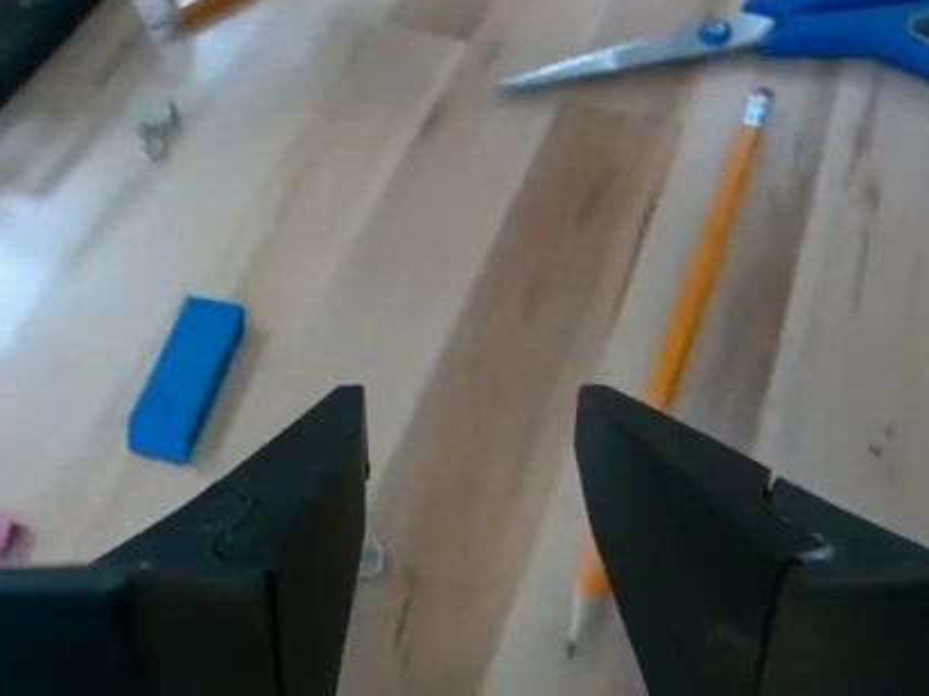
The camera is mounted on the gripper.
Moving rightward in the image from the scissors, is the gripper heading toward or away from the blue block near <184, 373>?
away from
If the camera pans steadily, which direction, left or right, keeps the scissors in view the longest?
right
Trimming the picture strip by strip from its bottom, does the scissors survive longer than the blue block near <184, 373>?
yes
